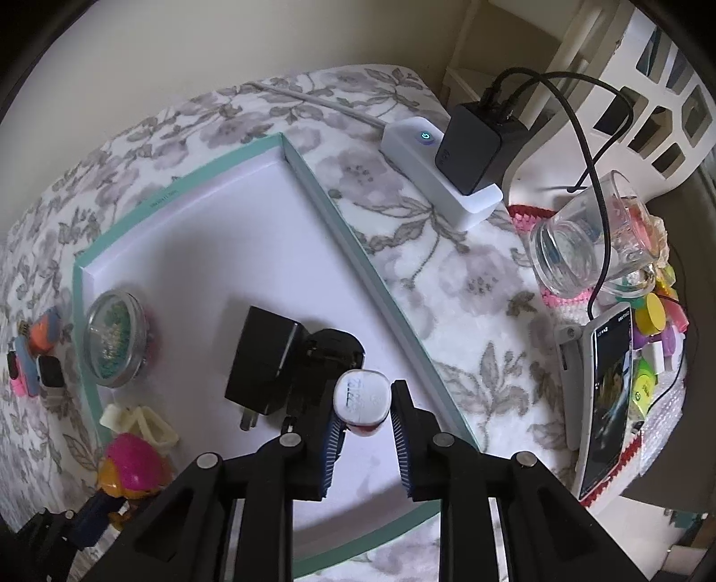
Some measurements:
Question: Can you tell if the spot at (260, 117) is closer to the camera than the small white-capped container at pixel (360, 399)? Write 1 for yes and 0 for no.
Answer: 0

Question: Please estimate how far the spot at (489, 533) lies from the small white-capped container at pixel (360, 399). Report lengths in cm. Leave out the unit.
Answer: 6.3

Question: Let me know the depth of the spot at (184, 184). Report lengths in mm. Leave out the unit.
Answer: 173

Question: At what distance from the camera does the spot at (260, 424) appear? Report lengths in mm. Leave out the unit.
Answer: 155

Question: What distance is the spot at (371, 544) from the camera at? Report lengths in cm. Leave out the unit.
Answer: 11.8

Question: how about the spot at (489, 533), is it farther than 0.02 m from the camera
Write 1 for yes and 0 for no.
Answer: 1

